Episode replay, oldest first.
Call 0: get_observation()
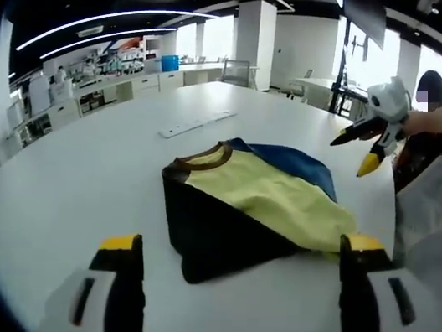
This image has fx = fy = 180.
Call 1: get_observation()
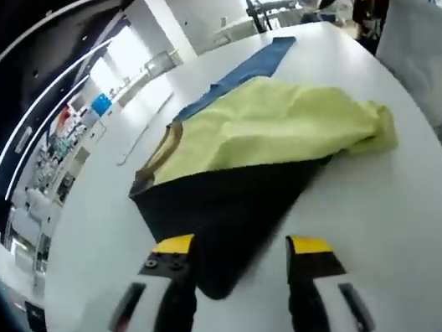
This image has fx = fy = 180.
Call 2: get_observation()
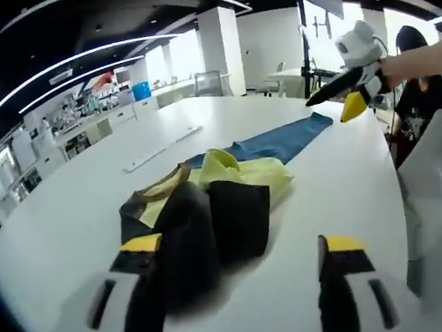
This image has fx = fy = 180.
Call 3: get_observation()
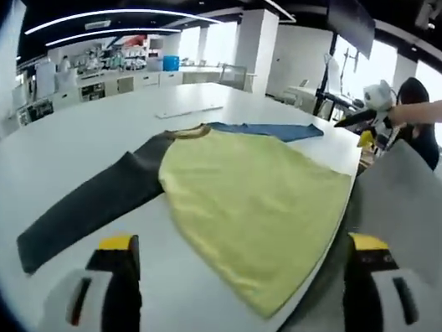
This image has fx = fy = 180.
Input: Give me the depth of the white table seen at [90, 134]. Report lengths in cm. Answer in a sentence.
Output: In camera coordinates, the white table seen at [90, 134] has a depth of 43.5 cm.
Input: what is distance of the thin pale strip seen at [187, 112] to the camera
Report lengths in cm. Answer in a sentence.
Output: The camera is separated from the thin pale strip seen at [187, 112] by 62.3 cm.
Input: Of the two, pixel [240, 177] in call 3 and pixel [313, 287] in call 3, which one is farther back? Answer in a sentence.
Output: As for pixel [240, 177] in call 3 and pixel [313, 287] in call 3, the farther away is pixel [240, 177] in call 3.
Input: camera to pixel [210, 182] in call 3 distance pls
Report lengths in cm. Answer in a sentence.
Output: Measured from the camera, pixel [210, 182] in call 3 is 31.2 cm away.
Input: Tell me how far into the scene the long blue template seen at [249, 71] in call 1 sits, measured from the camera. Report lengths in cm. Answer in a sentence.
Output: The long blue template seen at [249, 71] in call 1 lies at roughly 35.9 cm from the camera.
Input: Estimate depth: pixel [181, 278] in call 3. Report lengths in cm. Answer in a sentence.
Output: The camera is separated from pixel [181, 278] in call 3 by 16.9 cm.
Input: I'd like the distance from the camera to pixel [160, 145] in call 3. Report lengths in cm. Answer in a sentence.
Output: Along the camera's viewing axis, pixel [160, 145] in call 3 is 40.0 cm out.
